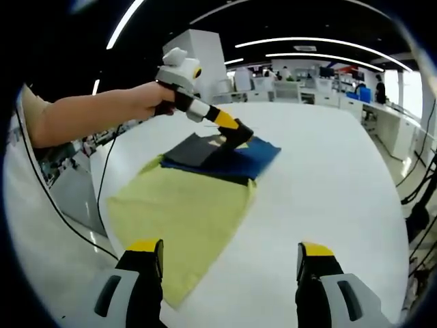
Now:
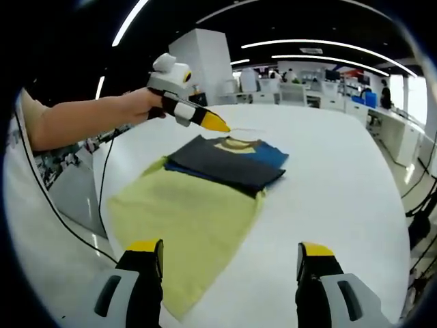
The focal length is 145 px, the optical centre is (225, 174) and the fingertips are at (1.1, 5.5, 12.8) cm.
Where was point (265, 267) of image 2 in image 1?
[258, 257]
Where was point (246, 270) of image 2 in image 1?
[240, 260]
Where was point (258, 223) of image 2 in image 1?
[250, 215]
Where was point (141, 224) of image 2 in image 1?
[139, 220]
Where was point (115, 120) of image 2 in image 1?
[121, 115]
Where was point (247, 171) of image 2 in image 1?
[240, 165]
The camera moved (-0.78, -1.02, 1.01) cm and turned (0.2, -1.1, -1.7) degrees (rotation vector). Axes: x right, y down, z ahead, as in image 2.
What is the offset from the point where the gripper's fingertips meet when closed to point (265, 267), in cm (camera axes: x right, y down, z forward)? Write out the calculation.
In image 1: (258, 257)
Lens distortion: too large to triangulate
Estimated depth ≈ 14.3 cm
Right of the camera ≈ 4.8 cm
Down from the camera ≈ 11.1 cm
Offset = (right, down, depth) − fingertips = (4.8, 11.1, 14.3) − (1.1, 5.5, 12.8) = (3.7, 5.6, 1.5) cm
Is that point where the fingertips would close? no
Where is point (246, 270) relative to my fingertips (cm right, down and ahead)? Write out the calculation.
In image 1: (240, 260)
Lens distortion: too large to triangulate
Estimated depth ≈ 14.6 cm
Right of the camera ≈ 2.6 cm
Down from the camera ≈ 11.6 cm
Offset = (right, down, depth) − fingertips = (2.6, 11.6, 14.6) − (1.1, 5.5, 12.8) = (1.5, 6.1, 1.8) cm
Is that point where the fingertips would close? no
